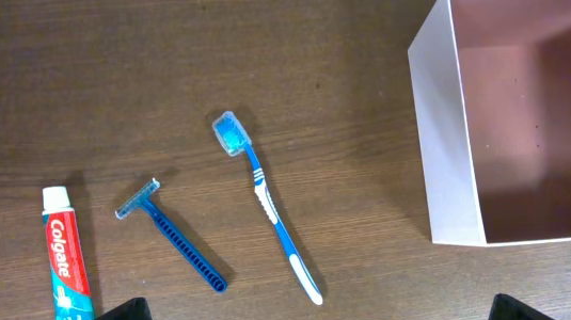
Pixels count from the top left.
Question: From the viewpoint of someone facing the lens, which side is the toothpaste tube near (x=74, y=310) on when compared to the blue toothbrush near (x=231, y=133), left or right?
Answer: Right

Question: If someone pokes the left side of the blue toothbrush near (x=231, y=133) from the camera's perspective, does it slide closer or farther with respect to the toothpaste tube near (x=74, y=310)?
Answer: Farther

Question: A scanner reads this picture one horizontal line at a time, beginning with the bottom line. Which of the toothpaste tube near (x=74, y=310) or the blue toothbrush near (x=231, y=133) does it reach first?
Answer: The toothpaste tube

